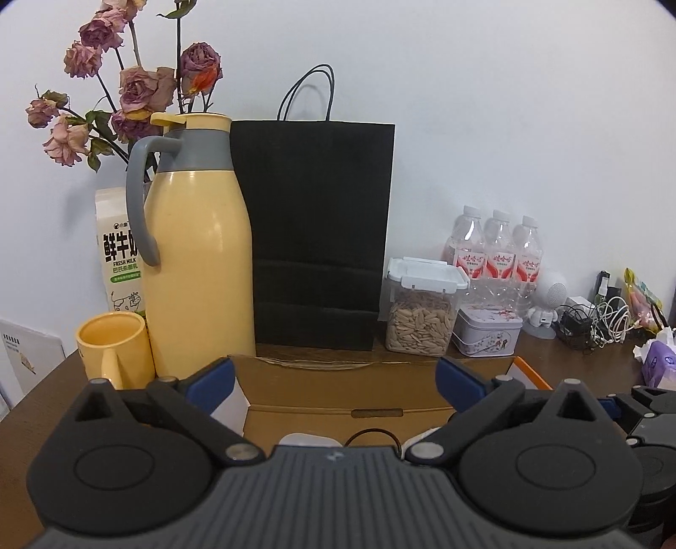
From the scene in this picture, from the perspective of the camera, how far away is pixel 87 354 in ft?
0.856

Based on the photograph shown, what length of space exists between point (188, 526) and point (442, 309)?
434 mm

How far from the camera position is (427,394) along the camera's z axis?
1.071 ft

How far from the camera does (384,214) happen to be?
410 millimetres

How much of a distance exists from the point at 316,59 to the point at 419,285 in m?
0.414

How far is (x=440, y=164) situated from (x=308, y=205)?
25.5cm

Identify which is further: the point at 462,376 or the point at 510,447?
the point at 462,376

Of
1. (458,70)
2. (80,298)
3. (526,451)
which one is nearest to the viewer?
(526,451)

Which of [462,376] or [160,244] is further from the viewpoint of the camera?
[160,244]

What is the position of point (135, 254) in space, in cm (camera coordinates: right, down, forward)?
(-28.9, -4.1, 38.8)

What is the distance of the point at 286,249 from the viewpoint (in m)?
0.439

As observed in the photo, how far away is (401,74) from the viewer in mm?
452

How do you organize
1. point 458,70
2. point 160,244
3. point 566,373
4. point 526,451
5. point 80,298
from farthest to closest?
1. point 80,298
2. point 458,70
3. point 566,373
4. point 160,244
5. point 526,451

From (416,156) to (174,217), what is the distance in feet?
1.312

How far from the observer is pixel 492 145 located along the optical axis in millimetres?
487

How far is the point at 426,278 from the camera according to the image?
0.420m

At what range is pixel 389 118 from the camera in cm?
47.8

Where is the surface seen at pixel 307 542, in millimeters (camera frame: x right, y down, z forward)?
(-4, 40, 36)

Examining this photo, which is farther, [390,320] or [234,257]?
[390,320]

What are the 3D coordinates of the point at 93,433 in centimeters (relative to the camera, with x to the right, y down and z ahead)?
(-5.7, 3.6, 5.1)

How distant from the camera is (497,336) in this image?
1.475 ft

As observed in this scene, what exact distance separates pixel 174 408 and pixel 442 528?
0.233 feet

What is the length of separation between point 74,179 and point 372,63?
0.664 meters
